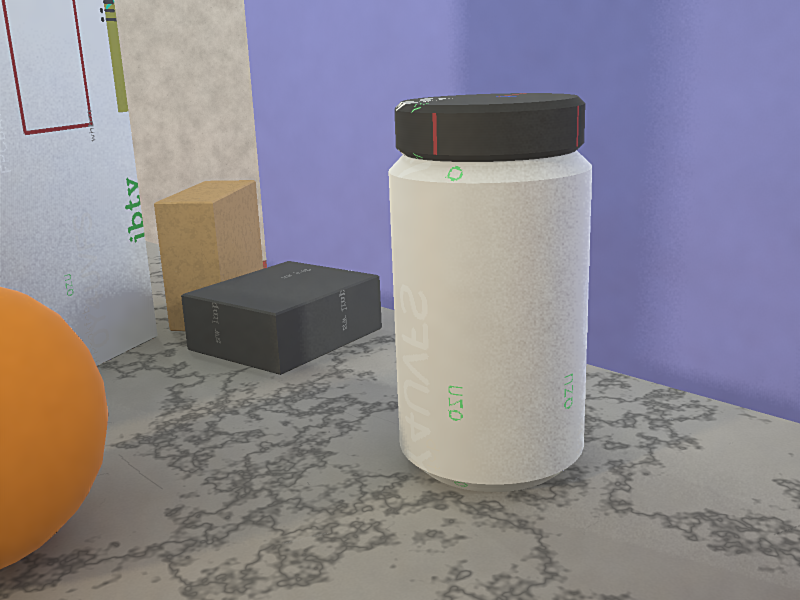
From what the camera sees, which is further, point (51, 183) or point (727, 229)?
point (727, 229)

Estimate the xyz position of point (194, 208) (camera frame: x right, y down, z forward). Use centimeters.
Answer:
(-9.7, -4.3, 38.9)

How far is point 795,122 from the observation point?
1.376 feet

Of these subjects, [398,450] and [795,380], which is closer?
[398,450]

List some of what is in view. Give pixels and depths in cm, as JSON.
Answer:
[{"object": "box", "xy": [206, 239], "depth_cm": 39.3}]

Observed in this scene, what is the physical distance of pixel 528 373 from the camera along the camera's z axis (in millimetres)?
234

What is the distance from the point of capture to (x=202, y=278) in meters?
0.40

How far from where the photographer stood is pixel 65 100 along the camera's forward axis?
0.34 metres

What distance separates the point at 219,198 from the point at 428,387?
0.644 feet

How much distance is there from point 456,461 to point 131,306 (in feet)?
0.67

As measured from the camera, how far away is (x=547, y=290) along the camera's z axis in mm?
229

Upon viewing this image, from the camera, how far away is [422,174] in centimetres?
22.6

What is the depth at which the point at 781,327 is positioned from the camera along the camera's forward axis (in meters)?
0.45

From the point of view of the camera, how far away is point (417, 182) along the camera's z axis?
226 mm

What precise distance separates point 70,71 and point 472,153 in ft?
0.67

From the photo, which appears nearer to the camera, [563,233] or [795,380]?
[563,233]

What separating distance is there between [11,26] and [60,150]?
5.0 centimetres

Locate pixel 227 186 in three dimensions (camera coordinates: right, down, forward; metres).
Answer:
(-0.090, -0.059, 0.430)
